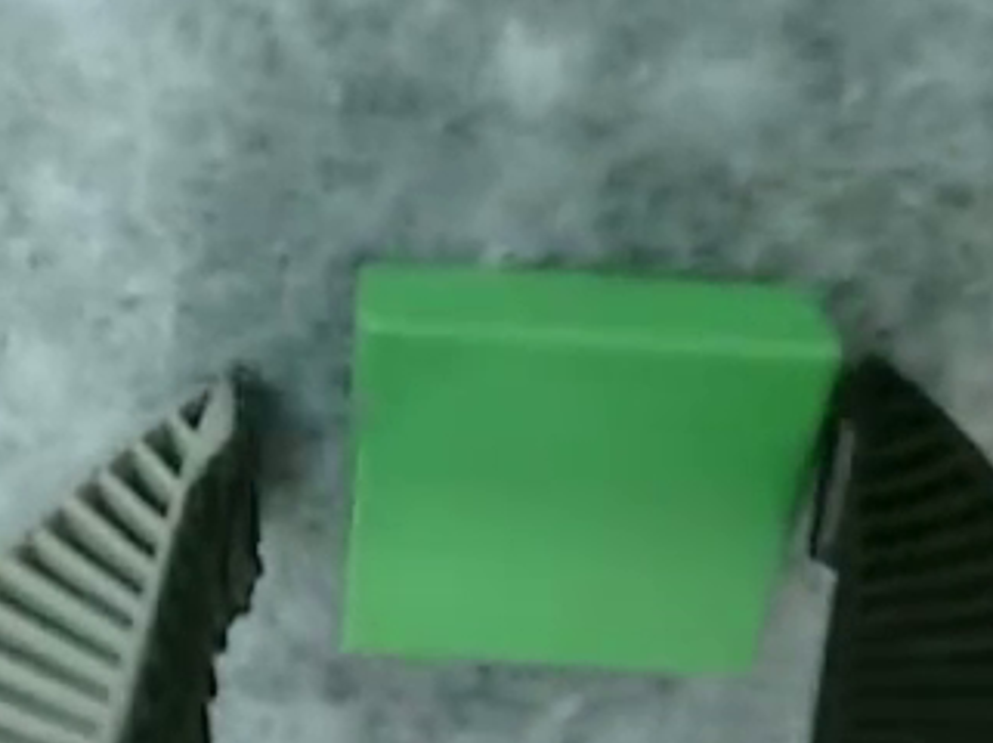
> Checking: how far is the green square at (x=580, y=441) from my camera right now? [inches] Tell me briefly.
Looking through the camera, the green square at (x=580, y=441) is about 4.2 in away.
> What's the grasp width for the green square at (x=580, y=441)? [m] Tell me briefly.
Measured across, the green square at (x=580, y=441) comes to 0.034 m.
